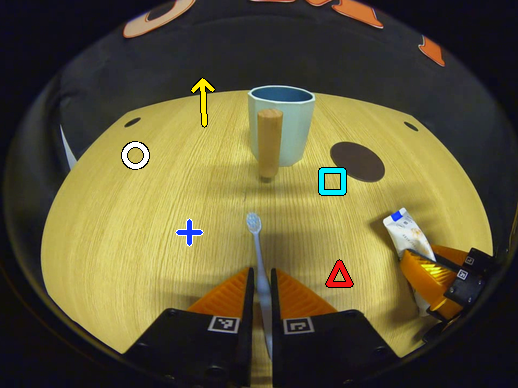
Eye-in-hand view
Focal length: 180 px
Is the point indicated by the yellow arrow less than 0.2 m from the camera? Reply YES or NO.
NO

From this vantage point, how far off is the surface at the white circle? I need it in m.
0.283

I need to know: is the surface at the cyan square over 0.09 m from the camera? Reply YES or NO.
YES

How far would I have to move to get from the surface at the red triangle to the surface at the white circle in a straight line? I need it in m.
0.411

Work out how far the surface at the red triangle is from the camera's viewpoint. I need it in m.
0.150

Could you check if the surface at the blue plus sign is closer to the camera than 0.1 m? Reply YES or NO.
NO

